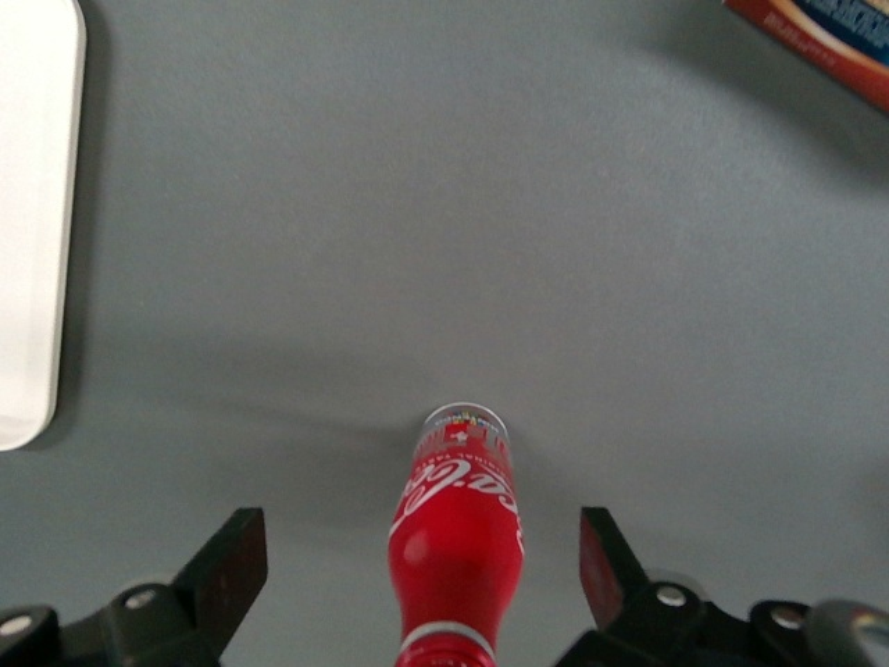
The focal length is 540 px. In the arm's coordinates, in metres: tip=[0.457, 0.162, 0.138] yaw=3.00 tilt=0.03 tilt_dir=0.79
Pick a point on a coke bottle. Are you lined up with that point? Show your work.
Coke bottle: at (454, 534)
Where the gripper would land: (440, 385)
Error right in the picture ≈ 0.010 m
Error up in the picture ≈ -0.022 m
Picture right, in the arm's axes = (cos(yaw), sin(yaw)) = (cos(3.00), sin(3.00)) = (-0.990, 0.141)
Picture up, in the arm's axes = (-sin(yaw), cos(yaw)) = (-0.141, -0.990)
Move = error right × picture right + error up × picture up = 0.010 × (-0.990, 0.141) + (-0.022) × (-0.141, -0.990) = (-0.007, 0.023) m
Target = tip + move = (0.457, 0.162) + (-0.007, 0.023) = (0.450, 0.185) m
Length of the move = √((-0.007)² + 0.023²) = 0.024 m
Lined up (within 0.02 m)? 0.024 ≥ 0.02, so no
